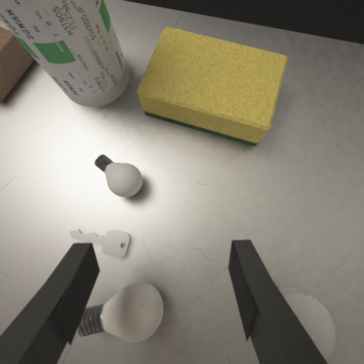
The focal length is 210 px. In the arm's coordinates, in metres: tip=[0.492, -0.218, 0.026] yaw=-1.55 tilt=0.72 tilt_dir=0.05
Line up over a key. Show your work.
Key: at (106, 241)
Spot straight below the gripper: (170, 248)
Error right in the picture ≈ -0.051 m
Error up in the picture ≈ 0.006 m
Picture right, in the arm's axes = (cos(yaw), sin(yaw)) = (cos(-1.55), sin(-1.55)) = (0.021, -1.000)
Picture up, in the arm's axes = (-sin(yaw), cos(yaw)) = (1.000, 0.021)
Move = error right * picture right + error up * picture up = -0.051 * (0.021, -1.000) + 0.006 * (1.000, 0.021) = (0.005, 0.051) m
New position = tip + move = (0.492, -0.218) + (0.005, 0.051) = (0.497, -0.167) m
Distance to move = sqrt(0.005^2 + 0.051^2) = 0.051 m
Lined up to begin with (within 0.02 m)? 0.051 >= 0.02, so no
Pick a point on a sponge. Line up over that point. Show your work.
Sponge: at (212, 85)
Spot straight below the gripper: (170, 248)
Error right in the picture ≈ 0.036 m
Error up in the picture ≈ 0.122 m
Picture right, in the arm's axes = (cos(yaw), sin(yaw)) = (cos(-1.55), sin(-1.55)) = (0.021, -1.000)
Picture up, in the arm's axes = (-sin(yaw), cos(yaw)) = (1.000, 0.021)
Move = error right * picture right + error up * picture up = 0.036 * (0.021, -1.000) + 0.122 * (1.000, 0.021) = (0.123, -0.033) m
New position = tip + move = (0.492, -0.218) + (0.123, -0.033) = (0.615, -0.251) m
Distance to move = sqrt(0.123^2 + (-0.033)^2) = 0.127 m
Lined up to begin with (within 0.02 m)? 0.127 >= 0.02, so no
